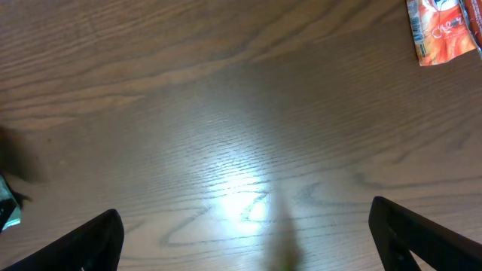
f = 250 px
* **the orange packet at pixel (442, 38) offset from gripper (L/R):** Right by 8.1 in
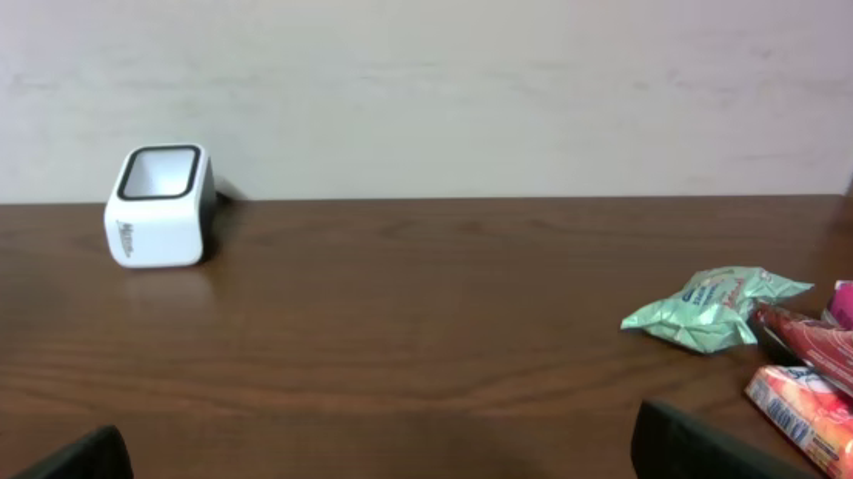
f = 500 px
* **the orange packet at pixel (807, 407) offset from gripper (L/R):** Right by 9.9 in
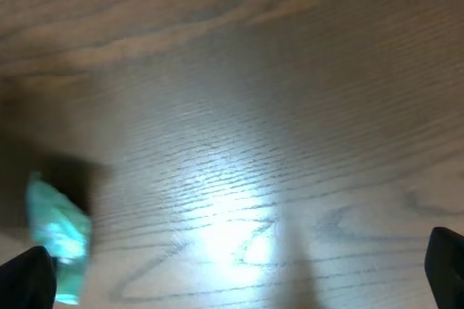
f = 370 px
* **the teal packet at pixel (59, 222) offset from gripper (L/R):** Left by 5.9 in
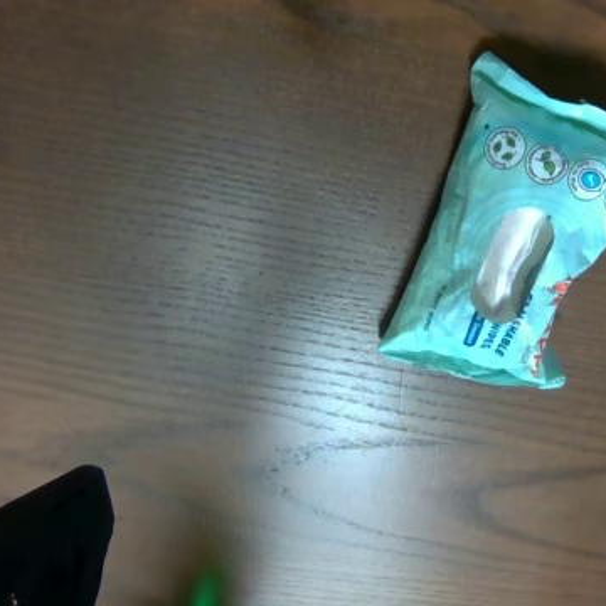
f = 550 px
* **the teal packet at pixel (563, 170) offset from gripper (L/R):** Right by 2.6 in
